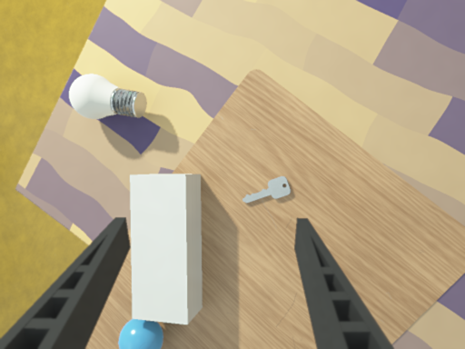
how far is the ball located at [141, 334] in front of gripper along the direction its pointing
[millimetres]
approximately 125 millimetres

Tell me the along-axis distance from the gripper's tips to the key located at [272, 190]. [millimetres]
approximately 184 millimetres

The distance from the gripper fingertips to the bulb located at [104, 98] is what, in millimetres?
approximately 254 millimetres

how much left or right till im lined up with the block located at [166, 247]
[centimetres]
5.5 centimetres left

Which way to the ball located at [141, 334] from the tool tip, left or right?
left

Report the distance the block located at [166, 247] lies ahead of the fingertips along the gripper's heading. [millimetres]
approximately 151 millimetres

